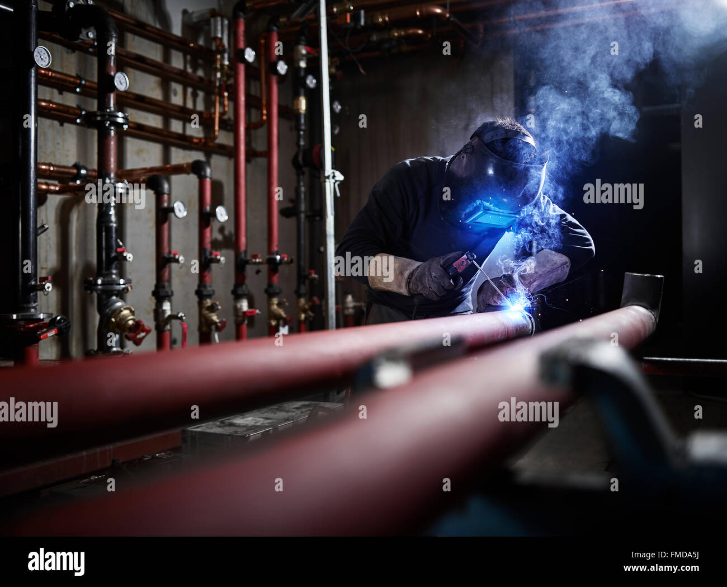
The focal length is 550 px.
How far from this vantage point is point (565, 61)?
8.07 feet

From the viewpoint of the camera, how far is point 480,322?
100 centimetres

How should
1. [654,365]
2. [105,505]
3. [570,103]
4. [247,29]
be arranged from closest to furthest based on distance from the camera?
[105,505] → [654,365] → [570,103] → [247,29]

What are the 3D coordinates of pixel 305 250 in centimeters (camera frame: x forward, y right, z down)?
(376, -40, -29)

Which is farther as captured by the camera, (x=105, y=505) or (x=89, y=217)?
(x=89, y=217)

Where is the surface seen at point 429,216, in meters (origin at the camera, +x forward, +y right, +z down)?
(1.64, 0.20, -0.23)

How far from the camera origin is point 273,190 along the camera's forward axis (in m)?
3.41

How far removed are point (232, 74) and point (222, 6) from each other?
599mm

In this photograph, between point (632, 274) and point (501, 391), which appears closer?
point (501, 391)

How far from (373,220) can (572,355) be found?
48.2 inches

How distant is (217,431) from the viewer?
195 centimetres

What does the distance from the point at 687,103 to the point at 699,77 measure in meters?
0.15

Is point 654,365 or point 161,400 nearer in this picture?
point 161,400

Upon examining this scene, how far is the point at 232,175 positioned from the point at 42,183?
138cm

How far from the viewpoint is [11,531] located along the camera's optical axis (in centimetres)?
29

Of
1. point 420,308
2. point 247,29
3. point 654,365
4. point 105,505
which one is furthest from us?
point 247,29

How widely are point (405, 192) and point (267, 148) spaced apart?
2304mm

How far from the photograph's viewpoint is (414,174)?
165 centimetres

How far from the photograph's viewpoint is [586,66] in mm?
2344

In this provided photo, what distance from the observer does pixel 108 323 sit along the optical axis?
7.88ft

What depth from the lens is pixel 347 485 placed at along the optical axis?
309 millimetres

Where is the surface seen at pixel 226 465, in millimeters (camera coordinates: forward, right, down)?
(317, -79, 99)

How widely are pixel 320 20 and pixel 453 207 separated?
1.03 m
